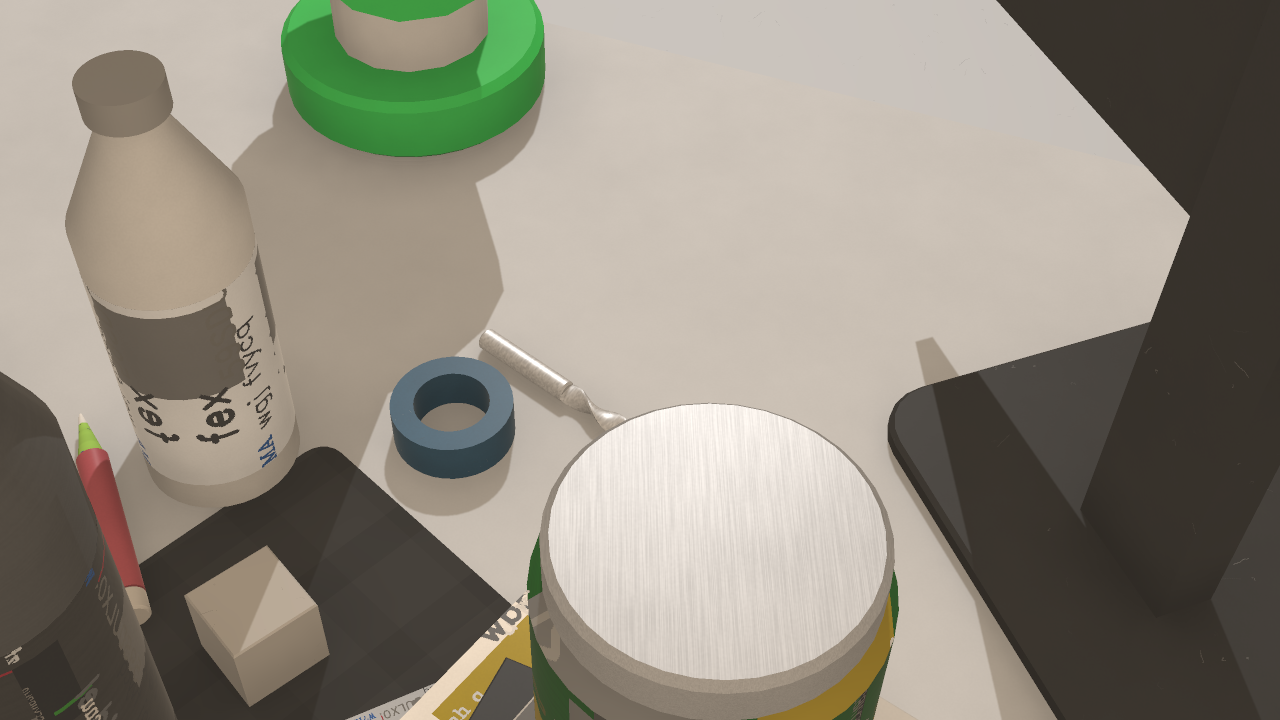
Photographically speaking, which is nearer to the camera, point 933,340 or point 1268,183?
point 1268,183

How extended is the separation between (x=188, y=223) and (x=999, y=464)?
336 mm

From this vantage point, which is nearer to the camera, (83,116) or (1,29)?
(83,116)

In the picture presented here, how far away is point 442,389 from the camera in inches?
26.38

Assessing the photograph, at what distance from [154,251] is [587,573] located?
10.53 inches

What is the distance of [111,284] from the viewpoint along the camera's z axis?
544mm

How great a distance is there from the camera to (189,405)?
1.933ft

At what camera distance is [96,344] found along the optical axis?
69.8cm

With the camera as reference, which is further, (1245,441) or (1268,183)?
(1245,441)

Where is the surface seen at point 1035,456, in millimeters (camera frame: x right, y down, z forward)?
(165, 40, 651)

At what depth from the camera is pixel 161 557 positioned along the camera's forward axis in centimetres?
61.9

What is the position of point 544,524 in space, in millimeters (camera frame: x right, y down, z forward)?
(-21, 36, 343)

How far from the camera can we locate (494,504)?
64.1 cm

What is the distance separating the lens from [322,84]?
77.0 centimetres

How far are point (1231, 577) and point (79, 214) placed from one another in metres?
0.452

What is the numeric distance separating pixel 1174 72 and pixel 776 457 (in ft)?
0.901

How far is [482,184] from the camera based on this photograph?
30.49 inches
